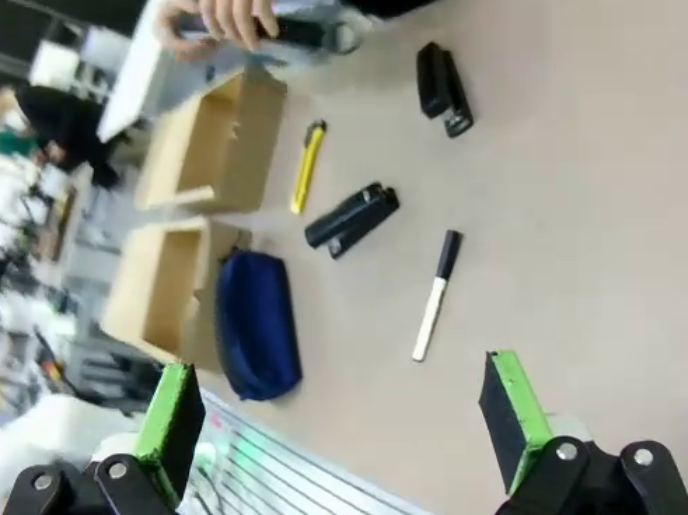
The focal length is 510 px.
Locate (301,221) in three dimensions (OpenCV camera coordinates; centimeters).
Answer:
(-6.0, -5.1, 73.0)

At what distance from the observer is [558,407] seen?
389 millimetres

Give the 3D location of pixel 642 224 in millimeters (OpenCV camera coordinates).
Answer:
(243, -25, 368)

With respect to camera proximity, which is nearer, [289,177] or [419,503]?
[419,503]

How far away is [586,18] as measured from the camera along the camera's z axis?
437 mm

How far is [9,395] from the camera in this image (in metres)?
2.47

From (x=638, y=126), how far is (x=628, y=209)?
0.07 metres

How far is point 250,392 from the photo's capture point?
625 millimetres

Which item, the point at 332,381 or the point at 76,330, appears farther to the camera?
the point at 76,330

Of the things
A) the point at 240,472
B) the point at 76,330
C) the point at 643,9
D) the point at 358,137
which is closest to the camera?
the point at 643,9

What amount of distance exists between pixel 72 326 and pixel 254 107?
6.084 ft

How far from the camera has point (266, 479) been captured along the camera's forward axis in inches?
34.07

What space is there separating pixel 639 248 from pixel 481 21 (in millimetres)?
332

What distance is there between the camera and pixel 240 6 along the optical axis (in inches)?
19.30

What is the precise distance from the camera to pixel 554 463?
91 millimetres

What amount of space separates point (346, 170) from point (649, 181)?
40.1 cm

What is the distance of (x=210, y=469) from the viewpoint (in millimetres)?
978

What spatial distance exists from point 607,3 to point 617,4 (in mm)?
12

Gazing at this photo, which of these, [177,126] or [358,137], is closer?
[358,137]

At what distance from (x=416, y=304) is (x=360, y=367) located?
0.10m

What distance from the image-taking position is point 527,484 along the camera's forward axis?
8.7 centimetres

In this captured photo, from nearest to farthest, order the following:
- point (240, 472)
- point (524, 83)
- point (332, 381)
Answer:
point (524, 83) → point (332, 381) → point (240, 472)

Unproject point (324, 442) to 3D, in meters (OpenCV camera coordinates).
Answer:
(-0.021, 0.223, 0.589)
